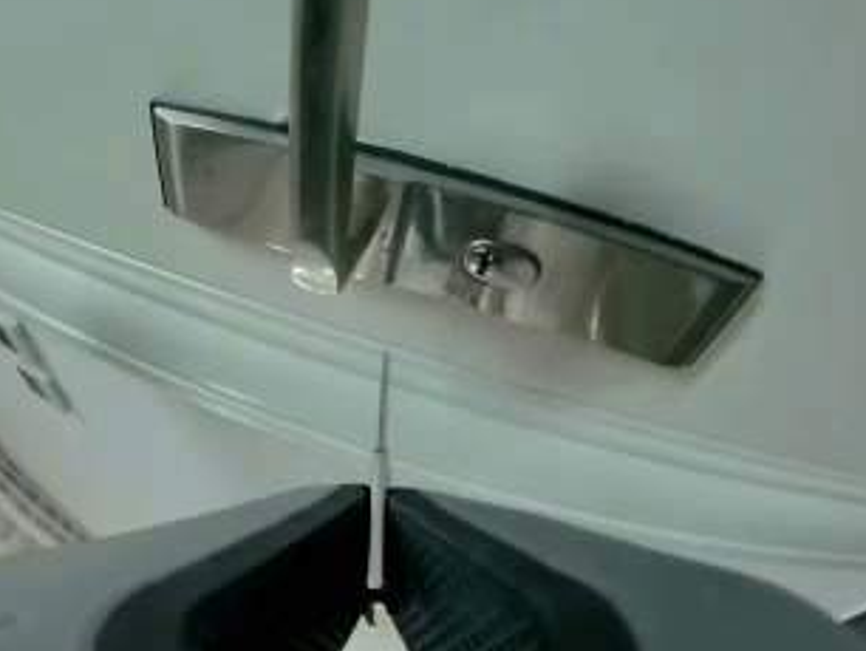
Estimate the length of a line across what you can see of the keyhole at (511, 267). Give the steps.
Actual size ≈ 3.9 cm
Edges: (462, 256), (542, 274)
Size in the image = √((542 - 462)² + (274 - 256)²) = 82 px
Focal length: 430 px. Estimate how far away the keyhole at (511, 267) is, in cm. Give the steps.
Depth = focal length × actual size / size in the image = 430 × 3.9 / 82 = 20.5 cm
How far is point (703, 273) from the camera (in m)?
0.169
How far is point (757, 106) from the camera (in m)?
0.128
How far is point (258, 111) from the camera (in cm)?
19.2
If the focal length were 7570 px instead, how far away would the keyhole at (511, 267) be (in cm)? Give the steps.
Depth = focal length × actual size / size in the image = 7570 × 3.9 / 82 = 360.0 cm
